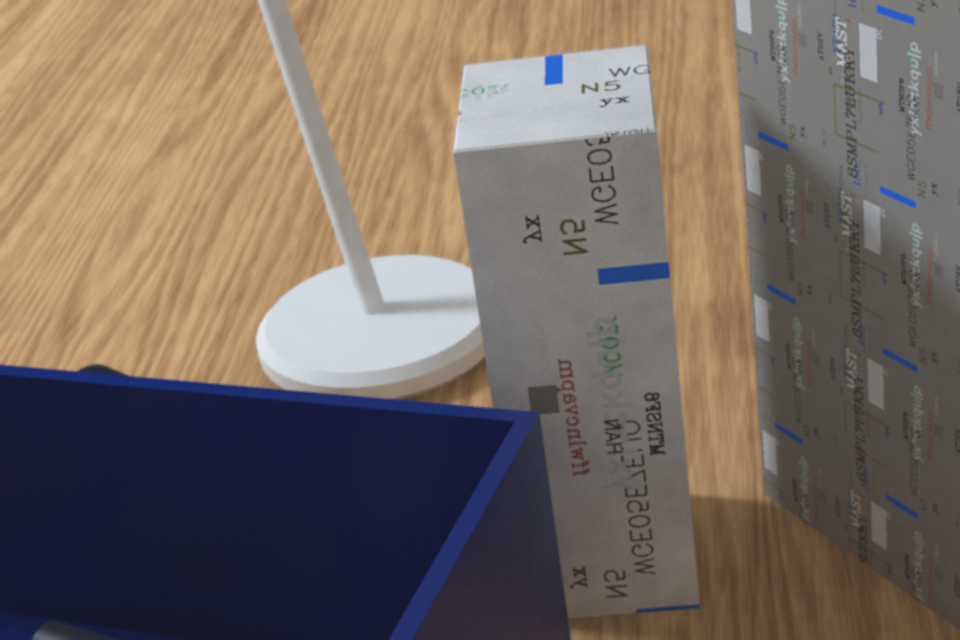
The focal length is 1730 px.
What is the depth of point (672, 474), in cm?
61.7
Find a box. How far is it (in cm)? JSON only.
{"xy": [583, 311], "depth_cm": 58.4}
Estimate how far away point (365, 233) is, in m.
0.953
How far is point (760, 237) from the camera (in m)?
0.636
